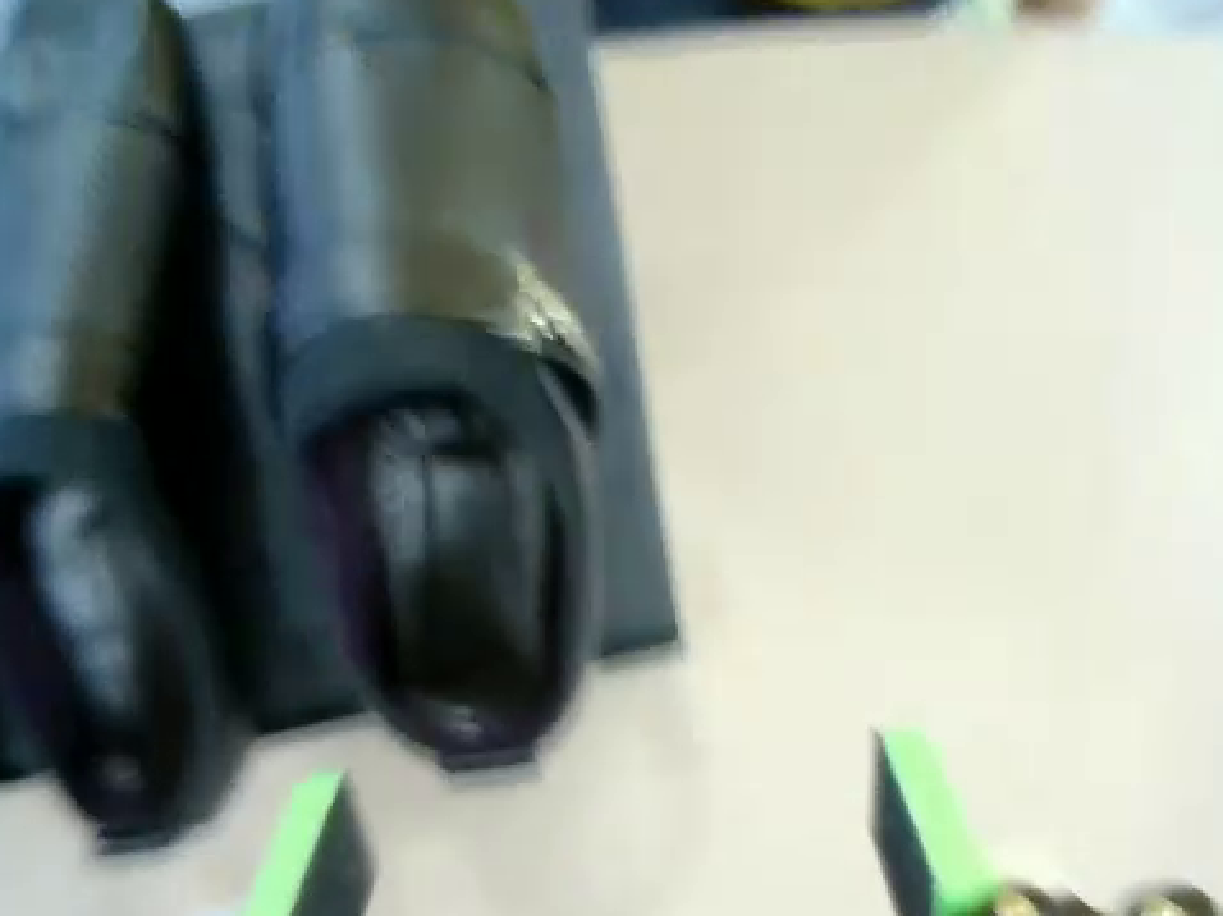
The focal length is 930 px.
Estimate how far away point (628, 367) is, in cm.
29.8
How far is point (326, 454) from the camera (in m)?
0.20
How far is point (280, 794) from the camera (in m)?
0.36
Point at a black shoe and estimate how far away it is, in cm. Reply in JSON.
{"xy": [431, 344], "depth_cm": 19.5}
